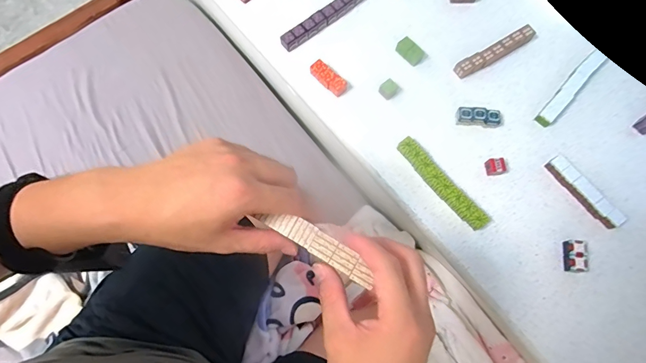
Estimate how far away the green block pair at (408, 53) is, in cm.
62.5
